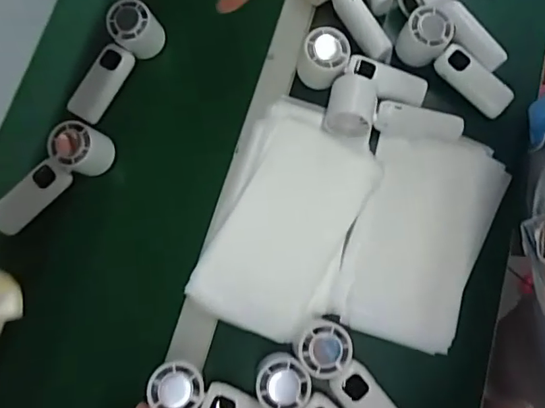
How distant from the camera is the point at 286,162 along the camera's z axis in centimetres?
58.5

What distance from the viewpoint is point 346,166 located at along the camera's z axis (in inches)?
23.11

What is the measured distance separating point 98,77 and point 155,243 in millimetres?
214

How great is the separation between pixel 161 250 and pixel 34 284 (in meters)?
0.14

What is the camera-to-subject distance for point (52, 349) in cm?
54.3

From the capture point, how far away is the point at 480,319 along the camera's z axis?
568 millimetres

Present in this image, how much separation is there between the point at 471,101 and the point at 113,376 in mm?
519

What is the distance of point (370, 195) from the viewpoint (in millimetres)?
585

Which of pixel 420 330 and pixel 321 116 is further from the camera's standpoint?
pixel 321 116

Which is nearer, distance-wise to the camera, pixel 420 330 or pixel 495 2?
pixel 420 330

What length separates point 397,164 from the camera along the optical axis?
0.59 metres

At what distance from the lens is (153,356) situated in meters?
0.56

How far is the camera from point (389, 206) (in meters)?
0.58

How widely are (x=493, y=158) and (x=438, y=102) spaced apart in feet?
0.31

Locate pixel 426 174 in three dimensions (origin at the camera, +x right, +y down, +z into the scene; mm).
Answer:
(180, -35, 585)

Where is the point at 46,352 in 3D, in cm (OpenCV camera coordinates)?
(-24.0, 15.8, 54.0)

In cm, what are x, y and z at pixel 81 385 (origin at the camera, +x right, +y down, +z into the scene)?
(-20.5, 19.5, 54.5)

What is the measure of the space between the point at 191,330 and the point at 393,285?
0.757ft

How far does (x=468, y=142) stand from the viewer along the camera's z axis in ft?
1.93

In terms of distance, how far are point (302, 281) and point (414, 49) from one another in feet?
1.04
